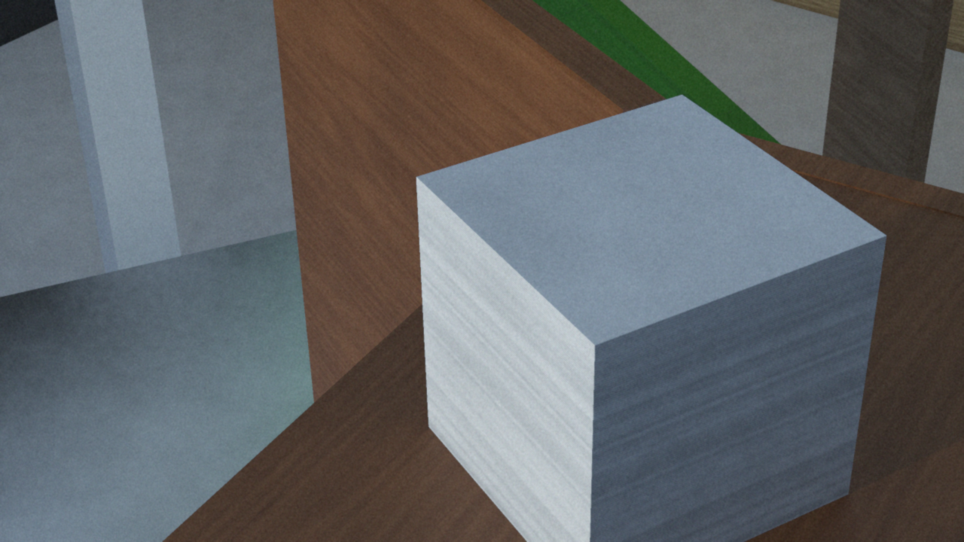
Question: How far would I have to move to get from pixel (x=356, y=345) to the block at (x=645, y=330) in a straight line (centimeters)? Digits only.
Answer: 40.5

Question: Camera-to-pixel (x=332, y=162) range (centimeters)? Digits only.
Answer: 58.7

Question: Is the camera more than 50 cm away from the block at (x=645, y=330)? Return a boolean.
Answer: False

